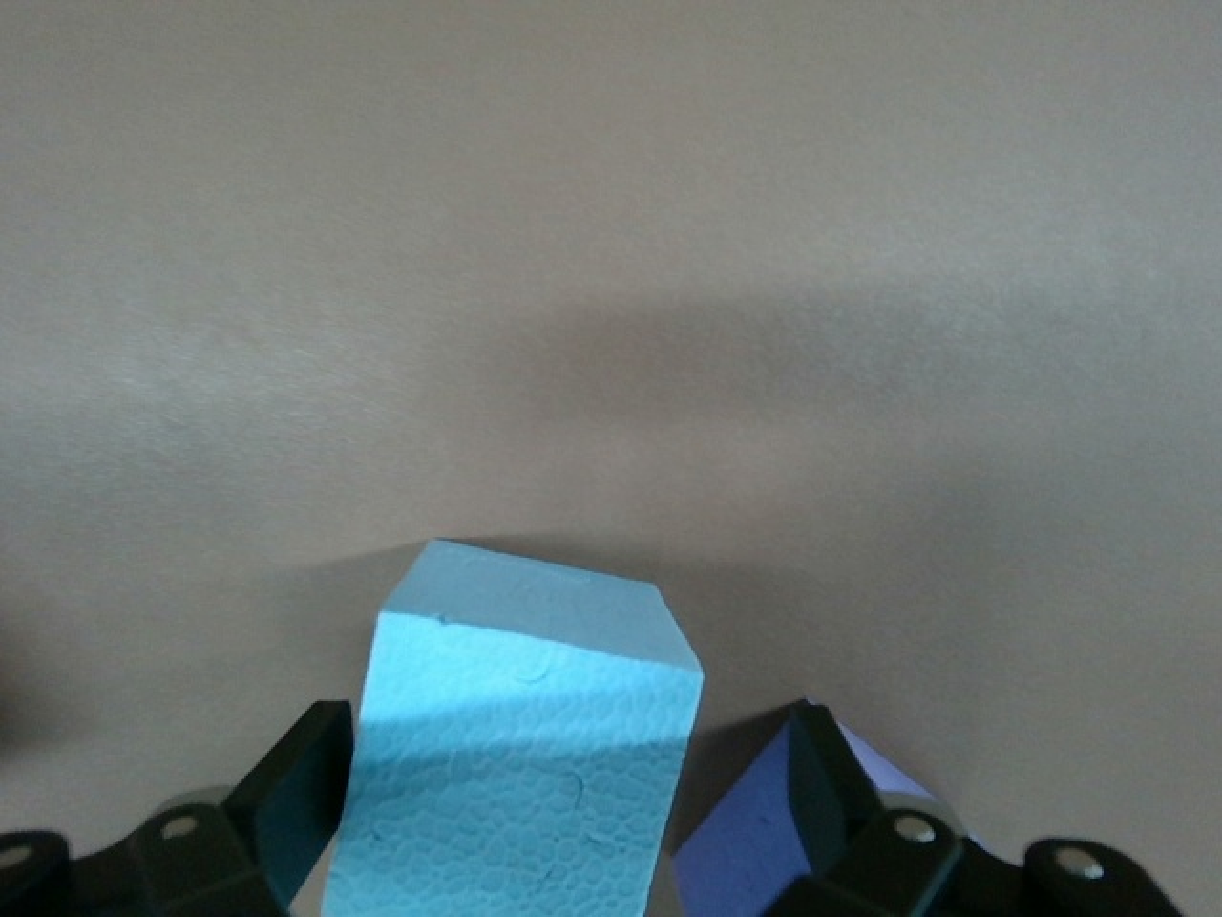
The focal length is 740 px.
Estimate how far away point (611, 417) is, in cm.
19.0
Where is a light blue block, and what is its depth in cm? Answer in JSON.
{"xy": [531, 686], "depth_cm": 13.2}
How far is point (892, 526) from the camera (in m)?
0.200
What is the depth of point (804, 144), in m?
0.185
